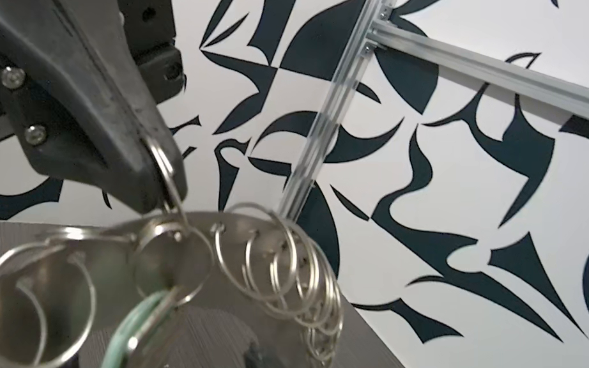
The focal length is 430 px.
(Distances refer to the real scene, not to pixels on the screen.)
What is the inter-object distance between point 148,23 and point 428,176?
65.8 centimetres

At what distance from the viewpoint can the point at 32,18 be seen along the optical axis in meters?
0.099

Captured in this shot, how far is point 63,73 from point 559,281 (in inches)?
26.19

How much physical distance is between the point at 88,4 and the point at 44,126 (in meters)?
0.043

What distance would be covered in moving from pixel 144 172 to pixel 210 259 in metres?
0.024

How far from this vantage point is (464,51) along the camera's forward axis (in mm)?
701

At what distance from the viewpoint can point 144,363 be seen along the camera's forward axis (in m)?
0.094

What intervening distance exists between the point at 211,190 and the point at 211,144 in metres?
0.094

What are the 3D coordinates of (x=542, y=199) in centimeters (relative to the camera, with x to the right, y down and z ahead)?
(29.2, 1.0, 65.8)

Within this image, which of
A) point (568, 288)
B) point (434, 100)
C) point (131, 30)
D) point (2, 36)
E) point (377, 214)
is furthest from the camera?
point (377, 214)

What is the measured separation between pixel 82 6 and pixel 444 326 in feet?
2.359

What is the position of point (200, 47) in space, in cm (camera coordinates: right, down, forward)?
(-15.3, -20.7, 67.1)

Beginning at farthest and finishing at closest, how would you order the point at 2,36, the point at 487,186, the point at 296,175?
the point at 296,175 > the point at 487,186 > the point at 2,36

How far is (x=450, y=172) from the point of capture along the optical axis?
739 mm

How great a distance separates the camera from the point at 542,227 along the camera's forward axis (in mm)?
657

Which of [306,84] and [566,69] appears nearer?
[566,69]

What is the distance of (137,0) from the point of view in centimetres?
14.8

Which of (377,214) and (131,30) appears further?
(377,214)

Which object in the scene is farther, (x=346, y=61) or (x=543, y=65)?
(x=346, y=61)

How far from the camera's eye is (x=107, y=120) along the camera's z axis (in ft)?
0.304

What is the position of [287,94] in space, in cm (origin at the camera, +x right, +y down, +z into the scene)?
(-2.0, -15.7, 82.3)

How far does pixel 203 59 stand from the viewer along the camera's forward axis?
2.243ft

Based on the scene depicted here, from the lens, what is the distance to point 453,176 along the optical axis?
0.735 m
